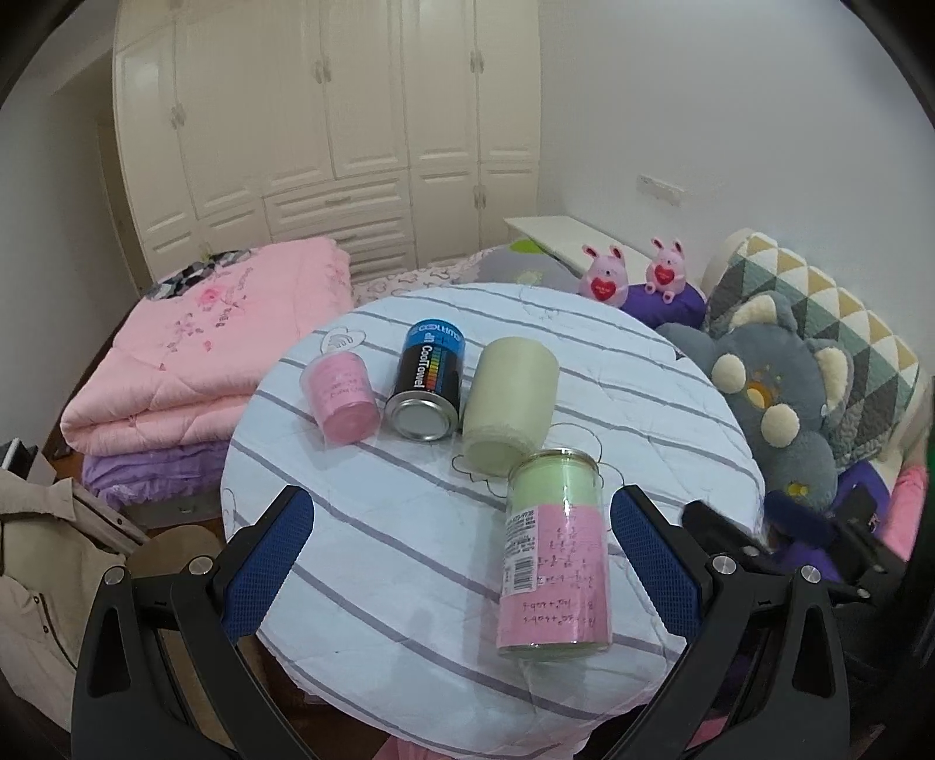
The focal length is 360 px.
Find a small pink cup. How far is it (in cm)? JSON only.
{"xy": [343, 398], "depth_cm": 29.8}
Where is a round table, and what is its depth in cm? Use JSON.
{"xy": [409, 585], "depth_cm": 22.1}
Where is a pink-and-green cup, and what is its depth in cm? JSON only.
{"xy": [553, 556], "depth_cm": 17.7}
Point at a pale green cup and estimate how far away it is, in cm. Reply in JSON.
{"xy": [510, 407], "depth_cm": 27.2}
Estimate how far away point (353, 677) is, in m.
0.167
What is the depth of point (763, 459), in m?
0.561
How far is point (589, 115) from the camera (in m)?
1.280
